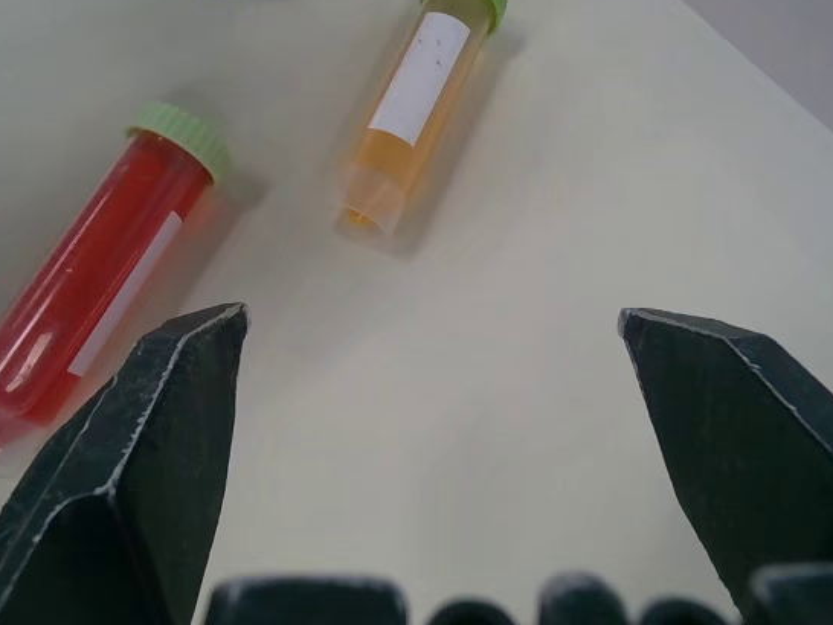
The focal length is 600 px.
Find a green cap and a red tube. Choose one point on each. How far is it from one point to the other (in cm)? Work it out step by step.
Green cap: pixel (162, 118), depth ≈ 20.1 cm
Red tube: pixel (12, 387), depth ≈ 17.1 cm
Offset across the image ≈ 9.0 cm
Depth offset = 20.1 − 17.1 = 3.0 cm
Total distance = √(offset across the image² + depth offset²) = √(9.0² + 3.0²) = 9.5 cm
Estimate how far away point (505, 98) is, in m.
0.262
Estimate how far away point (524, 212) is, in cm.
24.5
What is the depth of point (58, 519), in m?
0.055
